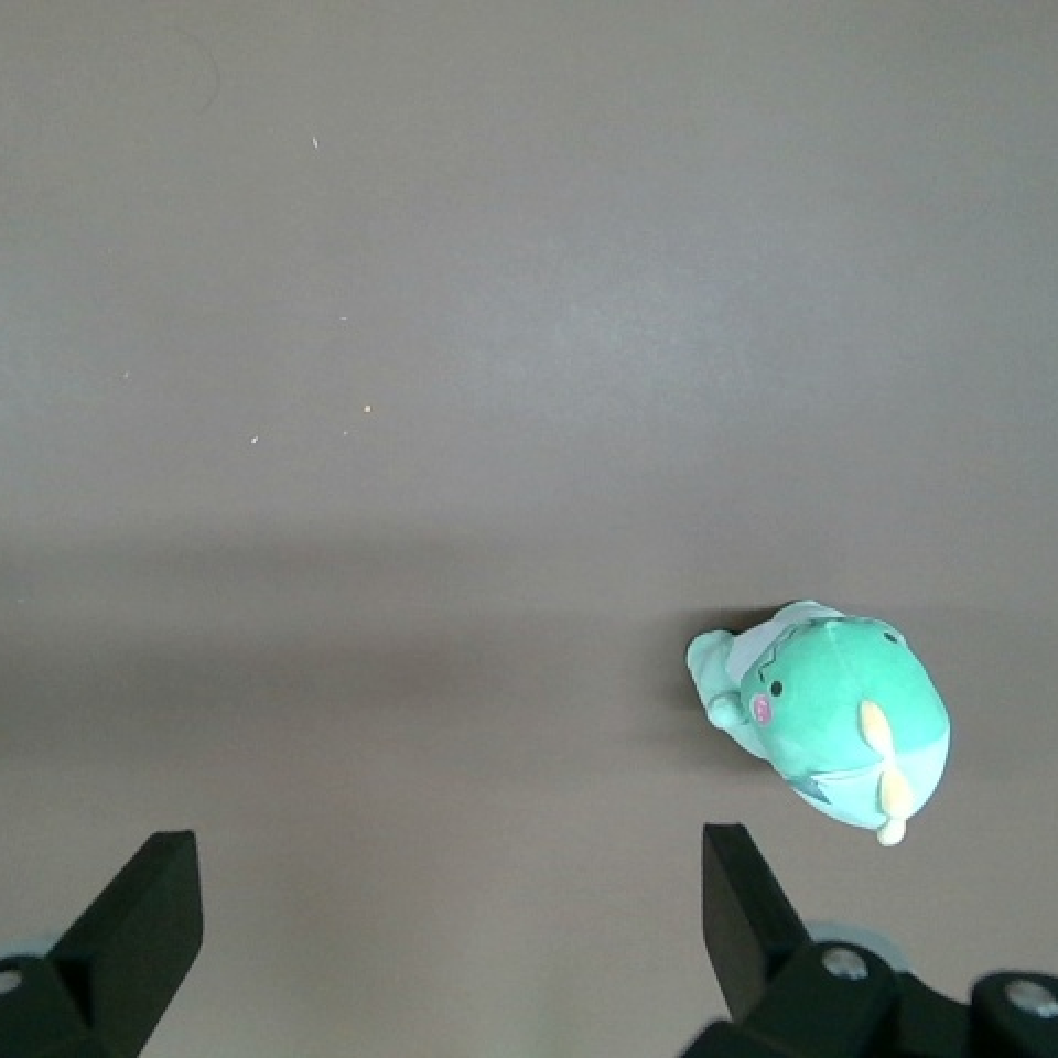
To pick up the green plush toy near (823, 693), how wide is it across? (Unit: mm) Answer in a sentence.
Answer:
Edge to edge, the green plush toy near (823, 693) spans 99 millimeters.
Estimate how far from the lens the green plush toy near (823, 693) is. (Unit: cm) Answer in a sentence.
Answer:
The green plush toy near (823, 693) has a depth from the camera of 43.9 centimeters.
